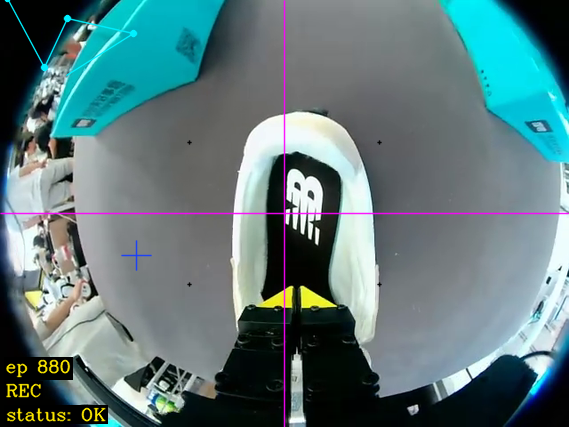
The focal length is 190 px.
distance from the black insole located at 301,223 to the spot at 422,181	14.4 centimetres
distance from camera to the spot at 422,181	16.9 centimetres
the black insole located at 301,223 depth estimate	14.1 centimetres
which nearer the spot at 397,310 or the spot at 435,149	the spot at 435,149
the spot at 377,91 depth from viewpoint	15.3 centimetres
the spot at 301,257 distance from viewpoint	14.5 centimetres
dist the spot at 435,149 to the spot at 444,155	1.5 centimetres
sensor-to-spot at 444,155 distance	15.9 centimetres
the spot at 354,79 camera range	15.3 centimetres
